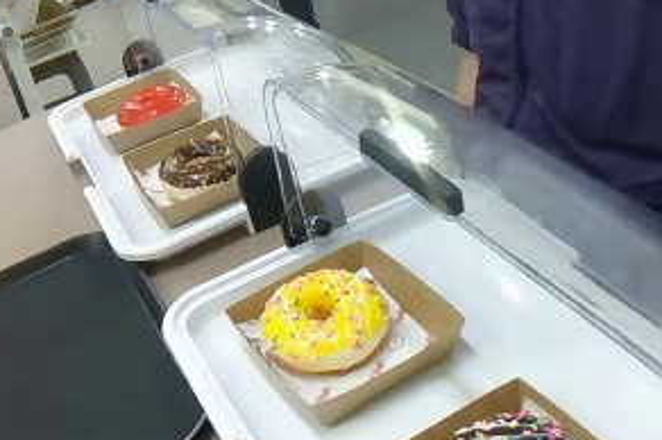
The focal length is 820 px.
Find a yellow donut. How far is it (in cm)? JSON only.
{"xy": [327, 320], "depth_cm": 58.5}
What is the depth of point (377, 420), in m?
0.546
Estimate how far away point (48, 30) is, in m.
2.705
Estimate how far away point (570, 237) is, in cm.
38.5
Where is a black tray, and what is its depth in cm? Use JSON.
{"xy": [39, 388], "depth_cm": 62.4}
